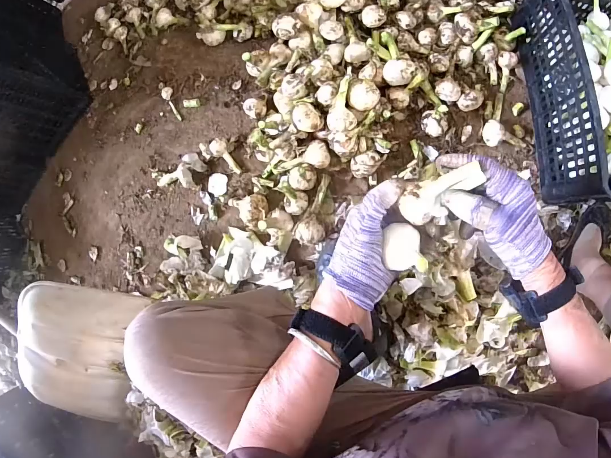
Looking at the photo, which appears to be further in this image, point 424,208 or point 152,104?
point 152,104

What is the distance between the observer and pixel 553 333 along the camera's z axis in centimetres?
26.3

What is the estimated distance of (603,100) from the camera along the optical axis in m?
0.427

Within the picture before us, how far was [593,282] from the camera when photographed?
1.452 feet

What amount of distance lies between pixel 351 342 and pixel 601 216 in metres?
0.614

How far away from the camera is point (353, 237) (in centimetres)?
31.3

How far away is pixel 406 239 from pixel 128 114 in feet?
2.502

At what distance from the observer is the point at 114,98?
76.9 centimetres

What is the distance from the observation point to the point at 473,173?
0.926 feet

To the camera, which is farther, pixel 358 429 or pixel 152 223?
pixel 152 223

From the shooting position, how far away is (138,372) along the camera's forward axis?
309mm

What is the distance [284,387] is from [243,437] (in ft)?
0.221

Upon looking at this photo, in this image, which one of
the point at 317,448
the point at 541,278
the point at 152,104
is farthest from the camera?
the point at 152,104

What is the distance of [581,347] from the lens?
23.8cm

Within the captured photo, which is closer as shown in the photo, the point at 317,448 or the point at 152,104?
the point at 317,448

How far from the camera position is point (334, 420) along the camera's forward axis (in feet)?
1.152

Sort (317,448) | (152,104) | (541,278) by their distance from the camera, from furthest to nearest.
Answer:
(152,104) → (317,448) → (541,278)

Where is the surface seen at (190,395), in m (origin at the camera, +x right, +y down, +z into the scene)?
(-0.120, 0.165, 0.308)

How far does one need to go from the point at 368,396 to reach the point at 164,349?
0.233 meters

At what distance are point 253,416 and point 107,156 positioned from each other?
76.4cm

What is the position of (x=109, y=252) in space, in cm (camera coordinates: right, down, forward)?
(-49.9, 5.7, 77.7)

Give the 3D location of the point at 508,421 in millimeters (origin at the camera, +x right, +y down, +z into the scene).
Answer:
(150, 149, 201)

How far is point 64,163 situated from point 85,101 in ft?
0.598
